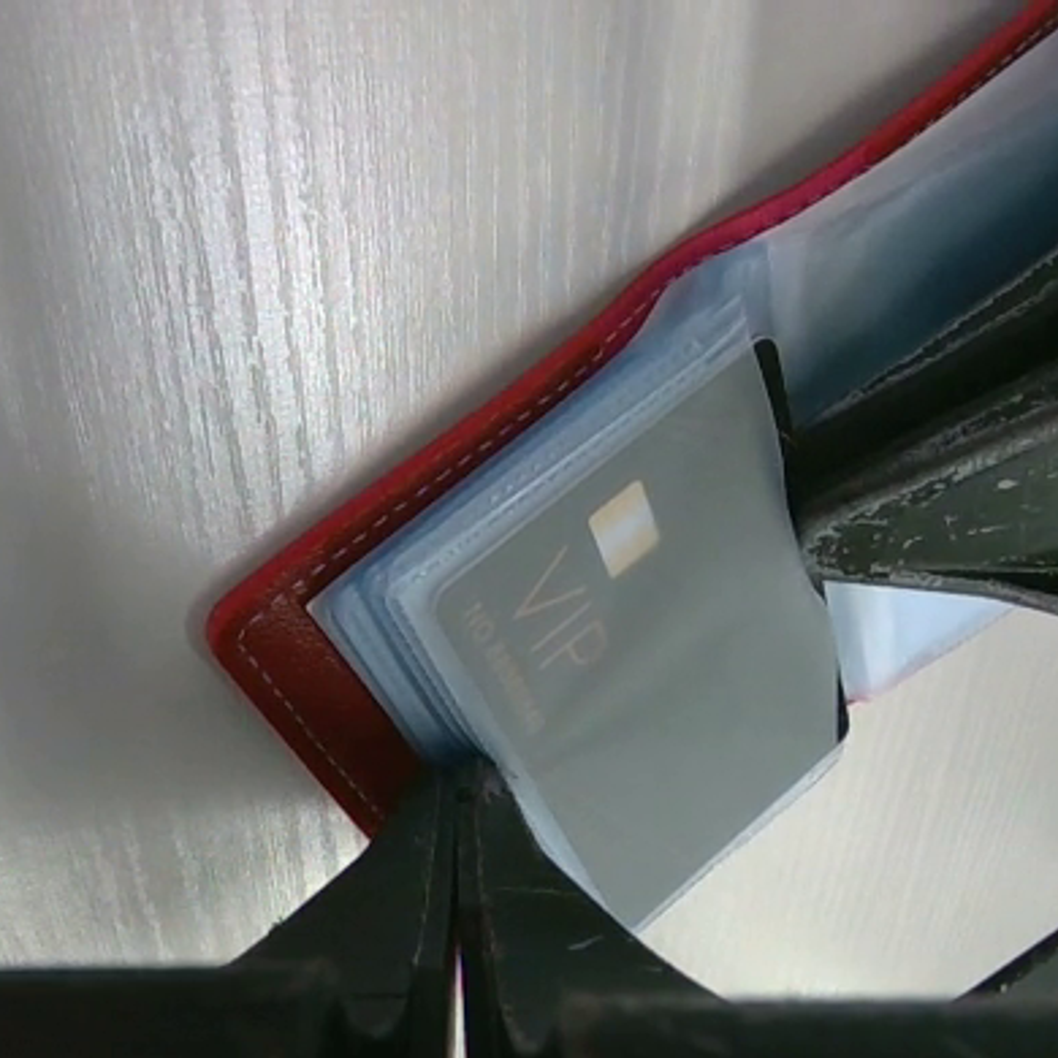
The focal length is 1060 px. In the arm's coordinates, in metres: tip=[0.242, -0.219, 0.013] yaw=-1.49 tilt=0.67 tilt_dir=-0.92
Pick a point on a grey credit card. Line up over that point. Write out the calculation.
Grey credit card: pixel (644, 644)
Where the gripper would land: (439, 772)
Gap right in the image ≈ 0.025 m
Gap up in the image ≈ 0.019 m
Image right, in the arm's axes = (cos(yaw), sin(yaw)) = (cos(-1.49), sin(-1.49)) = (0.081, -0.997)
Image up, in the arm's axes = (-sin(yaw), cos(yaw)) = (0.997, 0.081)
Move = gap right × image right + gap up × image up = 0.025 × (0.081, -0.997) + 0.019 × (0.997, 0.081) = (0.021, -0.023) m
Target = tip + move = (0.242, -0.219) + (0.021, -0.023) = (0.263, -0.242) m
Length of the move = √(0.021² + (-0.023)²) = 0.031 m
Lined up to begin with (within 0.02 m)? 0.031 ≥ 0.02, so no
